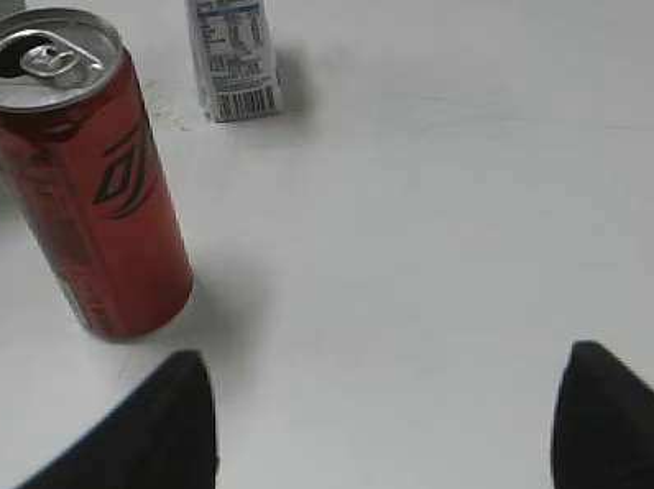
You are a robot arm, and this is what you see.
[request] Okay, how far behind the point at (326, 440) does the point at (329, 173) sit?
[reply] That's about 3.8 in.
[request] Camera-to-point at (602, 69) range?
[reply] About 18.8 in.
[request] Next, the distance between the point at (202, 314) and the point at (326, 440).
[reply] About 3.4 in.
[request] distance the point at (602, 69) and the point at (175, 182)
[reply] Looks like 10.2 in.
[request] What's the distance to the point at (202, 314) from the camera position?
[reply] The point at (202, 314) sits about 15.0 in away.
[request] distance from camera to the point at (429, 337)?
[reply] Roughly 14.3 in from the viewpoint.
